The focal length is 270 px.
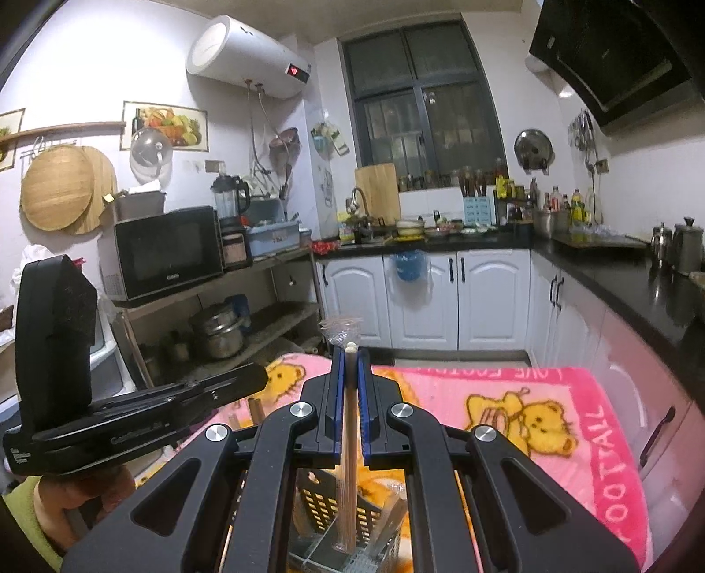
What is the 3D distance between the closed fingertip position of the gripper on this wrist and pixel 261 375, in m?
0.066

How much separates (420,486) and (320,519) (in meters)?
0.277

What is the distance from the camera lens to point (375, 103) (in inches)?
73.94

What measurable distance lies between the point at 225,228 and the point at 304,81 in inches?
51.21

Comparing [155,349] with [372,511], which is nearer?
[372,511]

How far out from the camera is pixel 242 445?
67 mm

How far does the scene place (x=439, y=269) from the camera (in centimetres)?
138.4

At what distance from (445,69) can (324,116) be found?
3.584ft

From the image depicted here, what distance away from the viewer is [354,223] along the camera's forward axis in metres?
1.844

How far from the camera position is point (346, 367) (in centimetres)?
10.9

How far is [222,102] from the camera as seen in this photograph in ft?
4.234

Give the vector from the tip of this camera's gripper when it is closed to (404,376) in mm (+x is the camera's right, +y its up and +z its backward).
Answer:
(120, -157, -447)

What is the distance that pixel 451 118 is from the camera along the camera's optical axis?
5.401 feet

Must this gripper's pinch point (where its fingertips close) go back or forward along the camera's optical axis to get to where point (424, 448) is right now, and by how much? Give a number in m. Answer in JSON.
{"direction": "back", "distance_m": 0.066}

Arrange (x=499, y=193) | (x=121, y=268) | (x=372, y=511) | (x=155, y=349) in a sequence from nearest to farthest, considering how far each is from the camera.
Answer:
1. (x=372, y=511)
2. (x=121, y=268)
3. (x=155, y=349)
4. (x=499, y=193)

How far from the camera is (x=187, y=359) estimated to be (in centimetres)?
103.1

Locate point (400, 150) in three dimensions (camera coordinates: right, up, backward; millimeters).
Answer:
(400, 1110, -1923)

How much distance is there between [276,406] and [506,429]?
0.453 m

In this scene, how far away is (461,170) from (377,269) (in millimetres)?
1017

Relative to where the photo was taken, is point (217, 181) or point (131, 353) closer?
point (131, 353)

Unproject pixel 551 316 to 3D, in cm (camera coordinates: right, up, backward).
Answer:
(82.6, -10.9, -88.4)

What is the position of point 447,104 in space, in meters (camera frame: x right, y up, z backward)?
(0.745, 1.425, -1.621)

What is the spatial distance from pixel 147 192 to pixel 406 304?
1.375 meters

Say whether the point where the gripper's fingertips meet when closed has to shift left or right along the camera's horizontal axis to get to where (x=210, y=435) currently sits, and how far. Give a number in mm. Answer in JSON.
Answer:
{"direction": "left", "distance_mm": 42}

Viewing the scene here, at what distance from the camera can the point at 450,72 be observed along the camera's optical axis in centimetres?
150.3

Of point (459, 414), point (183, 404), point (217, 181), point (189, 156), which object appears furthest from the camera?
point (189, 156)

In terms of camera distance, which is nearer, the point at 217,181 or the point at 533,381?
the point at 533,381
